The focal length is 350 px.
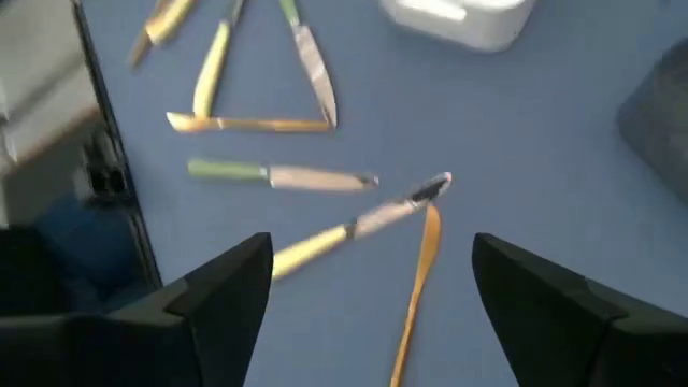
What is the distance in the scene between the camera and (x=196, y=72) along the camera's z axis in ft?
1.38

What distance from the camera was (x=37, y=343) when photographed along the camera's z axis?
35 millimetres

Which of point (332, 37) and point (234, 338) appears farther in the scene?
point (332, 37)

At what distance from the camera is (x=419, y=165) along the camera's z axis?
315 millimetres

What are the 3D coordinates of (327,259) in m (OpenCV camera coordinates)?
(-0.016, 0.065, 0.342)

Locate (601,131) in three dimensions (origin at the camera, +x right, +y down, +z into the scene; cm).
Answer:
(20.0, -4.8, 26.6)

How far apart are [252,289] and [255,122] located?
326 mm

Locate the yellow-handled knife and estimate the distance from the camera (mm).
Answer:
(313, 249), 342 mm

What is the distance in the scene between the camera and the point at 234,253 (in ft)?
0.28

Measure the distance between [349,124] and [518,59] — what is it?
157mm

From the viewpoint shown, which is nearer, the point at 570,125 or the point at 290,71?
the point at 570,125

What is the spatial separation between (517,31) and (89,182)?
0.45m

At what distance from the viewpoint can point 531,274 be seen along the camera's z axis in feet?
0.26

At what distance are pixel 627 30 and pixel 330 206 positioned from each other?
0.921ft

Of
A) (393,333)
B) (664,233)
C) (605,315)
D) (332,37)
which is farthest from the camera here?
(332,37)

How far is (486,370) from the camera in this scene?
28.4 cm

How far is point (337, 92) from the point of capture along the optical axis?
350 millimetres

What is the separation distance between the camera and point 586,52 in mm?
273
